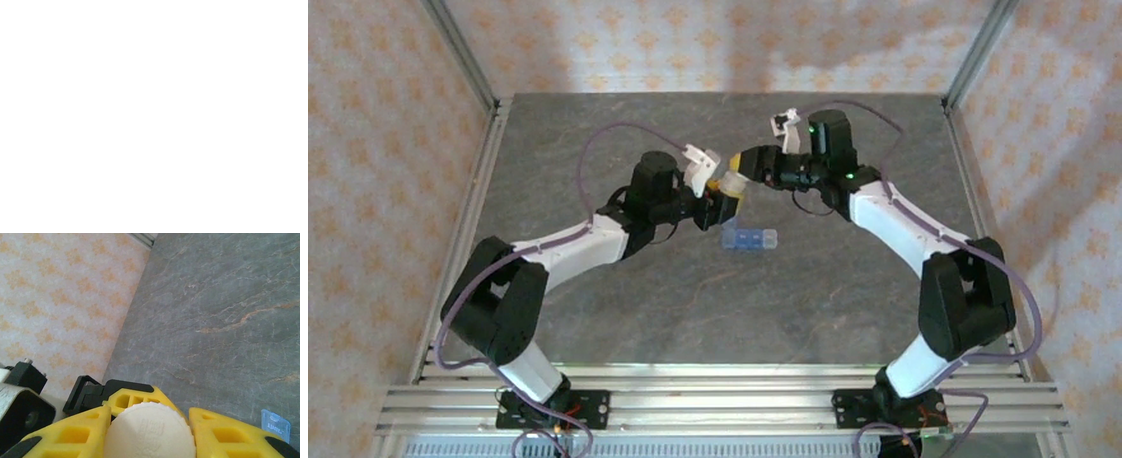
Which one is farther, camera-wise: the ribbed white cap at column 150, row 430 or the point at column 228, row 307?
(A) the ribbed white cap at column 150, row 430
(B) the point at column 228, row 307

B

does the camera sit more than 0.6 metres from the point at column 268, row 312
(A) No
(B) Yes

A

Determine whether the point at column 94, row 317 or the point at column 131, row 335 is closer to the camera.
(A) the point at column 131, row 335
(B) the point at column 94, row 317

A

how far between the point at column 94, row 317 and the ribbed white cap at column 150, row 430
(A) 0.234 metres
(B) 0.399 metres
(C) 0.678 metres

C

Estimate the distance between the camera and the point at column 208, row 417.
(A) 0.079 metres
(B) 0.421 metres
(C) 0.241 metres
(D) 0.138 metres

A

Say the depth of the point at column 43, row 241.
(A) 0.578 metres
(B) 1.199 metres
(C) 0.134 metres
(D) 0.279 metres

A

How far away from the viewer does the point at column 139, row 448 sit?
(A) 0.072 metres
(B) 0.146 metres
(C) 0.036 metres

A

